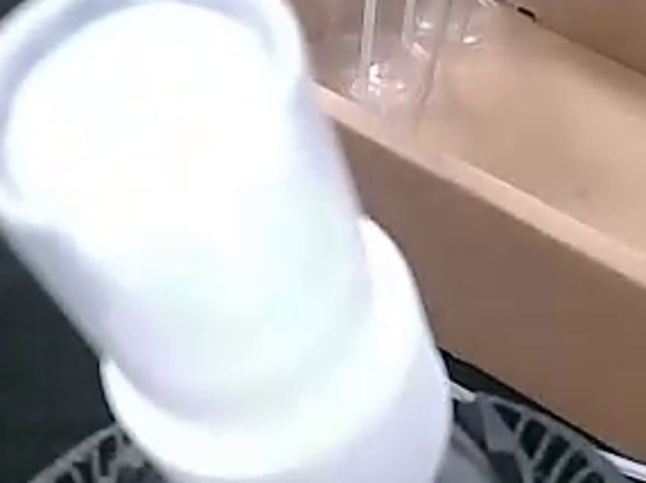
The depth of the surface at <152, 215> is 6 cm.
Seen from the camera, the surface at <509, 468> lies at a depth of 10 cm.
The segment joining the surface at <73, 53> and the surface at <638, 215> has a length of 24 cm.
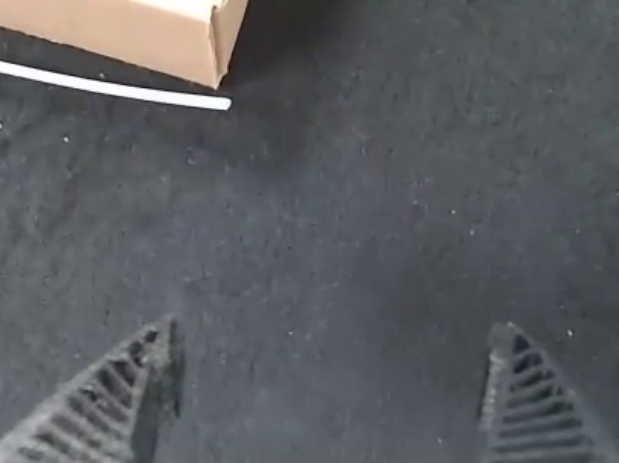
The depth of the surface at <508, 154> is 21 cm.
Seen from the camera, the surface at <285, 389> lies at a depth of 20 cm.
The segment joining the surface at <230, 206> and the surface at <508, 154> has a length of 8 cm.
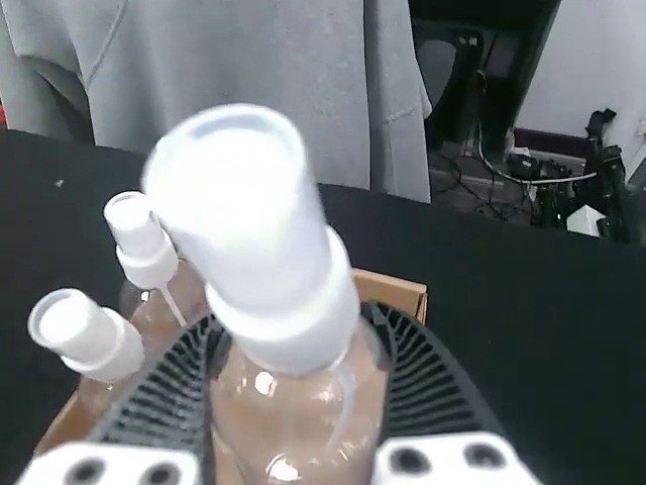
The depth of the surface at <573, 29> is 124 cm.
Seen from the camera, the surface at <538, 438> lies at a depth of 25 cm.
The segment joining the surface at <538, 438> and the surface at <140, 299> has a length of 22 cm.
